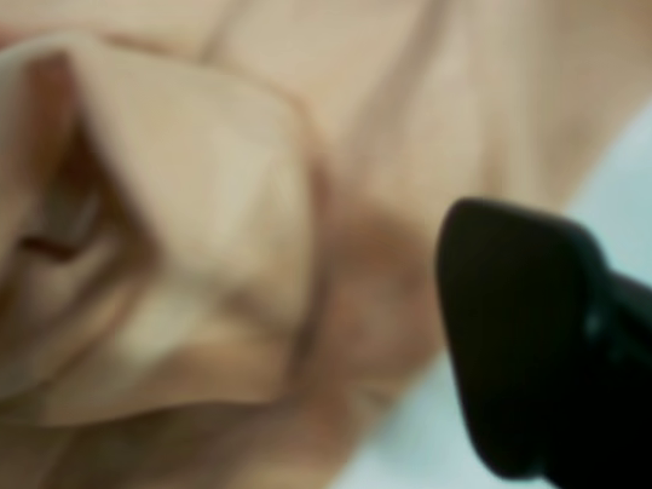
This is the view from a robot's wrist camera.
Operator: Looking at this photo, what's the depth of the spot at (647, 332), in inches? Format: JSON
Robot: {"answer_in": 2.8}
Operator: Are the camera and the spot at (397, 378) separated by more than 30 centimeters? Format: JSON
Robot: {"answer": false}
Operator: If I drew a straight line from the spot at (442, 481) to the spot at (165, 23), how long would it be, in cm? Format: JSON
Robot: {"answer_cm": 15.3}
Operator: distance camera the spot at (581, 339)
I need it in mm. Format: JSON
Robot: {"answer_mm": 74}
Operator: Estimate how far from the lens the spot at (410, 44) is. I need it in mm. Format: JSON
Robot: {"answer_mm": 183}
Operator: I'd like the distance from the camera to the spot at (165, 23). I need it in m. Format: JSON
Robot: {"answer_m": 0.192}
